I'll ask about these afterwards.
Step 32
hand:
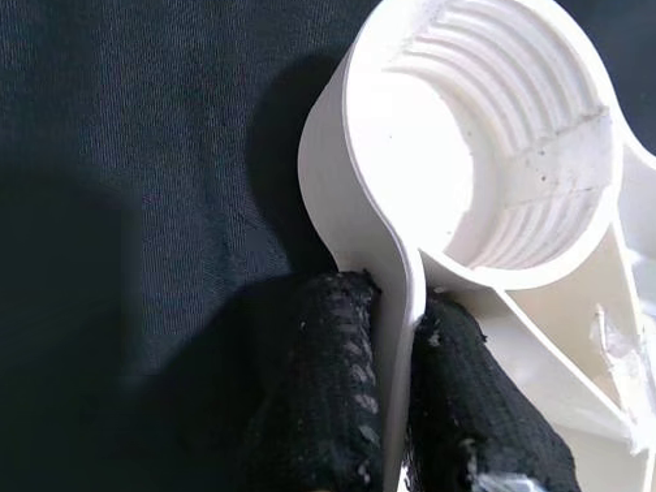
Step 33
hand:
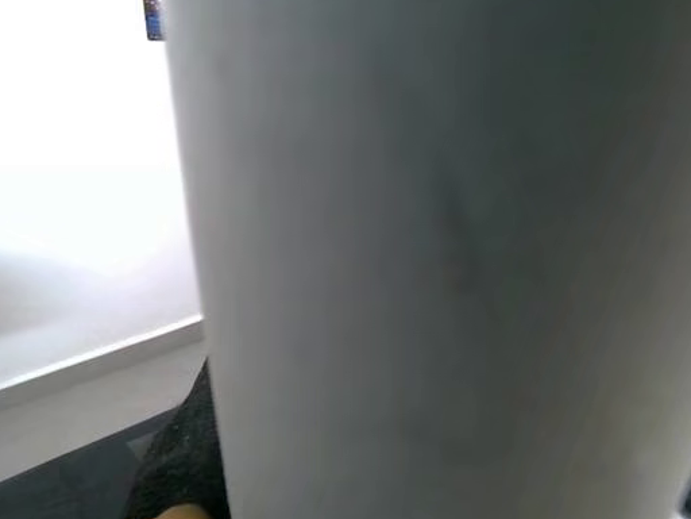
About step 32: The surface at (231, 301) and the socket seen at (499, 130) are 0.08 meters apart.
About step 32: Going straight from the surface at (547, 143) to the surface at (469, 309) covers 0.05 meters.
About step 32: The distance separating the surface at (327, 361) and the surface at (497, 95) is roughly 0.09 meters.
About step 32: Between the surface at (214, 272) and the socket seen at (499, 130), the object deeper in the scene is the socket seen at (499, 130).
